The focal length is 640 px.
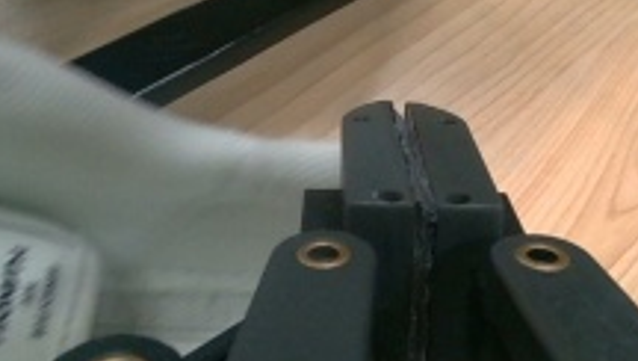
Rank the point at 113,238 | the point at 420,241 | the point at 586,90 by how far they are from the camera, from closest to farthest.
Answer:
1. the point at 420,241
2. the point at 113,238
3. the point at 586,90

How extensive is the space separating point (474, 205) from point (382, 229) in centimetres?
1.3

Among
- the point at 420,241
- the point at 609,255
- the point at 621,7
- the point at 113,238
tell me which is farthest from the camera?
the point at 621,7

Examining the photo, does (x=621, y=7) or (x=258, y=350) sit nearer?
(x=258, y=350)

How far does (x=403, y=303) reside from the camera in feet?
0.287

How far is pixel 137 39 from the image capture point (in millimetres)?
243

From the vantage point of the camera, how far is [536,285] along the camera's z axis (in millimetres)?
71

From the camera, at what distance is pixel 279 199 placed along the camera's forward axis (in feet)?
0.545

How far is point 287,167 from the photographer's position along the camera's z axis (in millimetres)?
162

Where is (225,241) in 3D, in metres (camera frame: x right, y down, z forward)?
(-0.025, 0.016, 0.174)

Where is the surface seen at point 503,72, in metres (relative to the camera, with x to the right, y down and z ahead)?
(0.083, -0.048, 0.283)

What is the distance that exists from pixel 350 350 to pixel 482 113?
0.720 feet

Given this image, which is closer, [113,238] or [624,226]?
[113,238]

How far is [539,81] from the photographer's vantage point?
0.284 metres

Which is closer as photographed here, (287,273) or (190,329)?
(287,273)

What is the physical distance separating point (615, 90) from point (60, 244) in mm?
245

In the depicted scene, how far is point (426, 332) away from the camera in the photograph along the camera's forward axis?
3.51 inches

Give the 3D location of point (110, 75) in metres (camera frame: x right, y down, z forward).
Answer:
(-0.074, -0.037, 0.231)

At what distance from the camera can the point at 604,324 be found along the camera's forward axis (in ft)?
0.211

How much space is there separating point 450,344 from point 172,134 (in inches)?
3.81

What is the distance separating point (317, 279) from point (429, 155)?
3.5 centimetres

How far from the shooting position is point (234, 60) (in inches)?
10.07

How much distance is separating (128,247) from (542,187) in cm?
15.8
